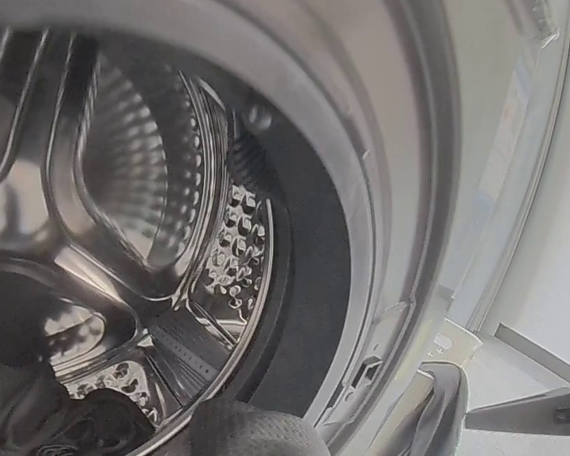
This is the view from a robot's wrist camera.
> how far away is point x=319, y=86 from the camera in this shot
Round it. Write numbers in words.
Five inches.
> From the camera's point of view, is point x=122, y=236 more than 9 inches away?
Yep.
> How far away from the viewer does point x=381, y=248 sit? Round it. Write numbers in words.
Eight inches.
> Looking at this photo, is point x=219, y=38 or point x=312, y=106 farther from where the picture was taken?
Point x=312, y=106.
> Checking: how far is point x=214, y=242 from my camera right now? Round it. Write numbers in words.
Eighteen inches.
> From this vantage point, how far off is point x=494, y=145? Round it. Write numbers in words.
Ten inches.
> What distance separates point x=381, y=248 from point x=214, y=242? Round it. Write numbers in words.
Twelve inches.
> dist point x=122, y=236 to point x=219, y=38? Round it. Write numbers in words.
Fourteen inches.
